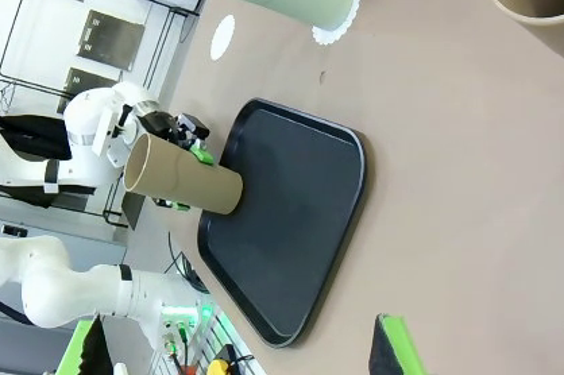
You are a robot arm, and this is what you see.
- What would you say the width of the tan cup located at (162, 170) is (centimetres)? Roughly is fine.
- About 7 centimetres across.
